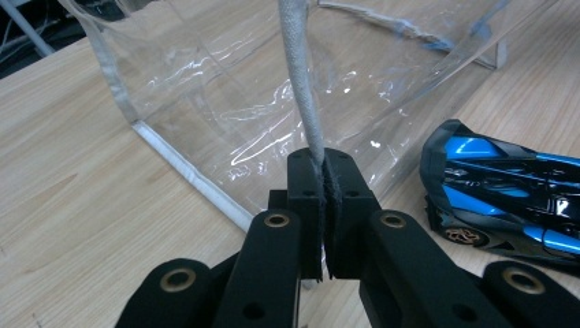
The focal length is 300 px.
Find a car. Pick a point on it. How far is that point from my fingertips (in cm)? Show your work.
Where the fingertips would meet: at (315, 183), depth ≈ 11.4 cm
Car: at (502, 187), depth ≈ 16.2 cm
Ahead = object depth - fingertip depth = 16.2 - 11.4 = 4.8 cm
Right of the fingertips ≈ 10.7 cm
Down from the fingertips ≈ 0.6 cm
Total distance = √(ahead² + right² + down²) = √(4.8² + 10.7² + 0.6²) = 11.7 cm
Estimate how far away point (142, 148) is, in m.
0.24
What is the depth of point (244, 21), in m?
0.34
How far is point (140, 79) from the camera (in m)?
0.29
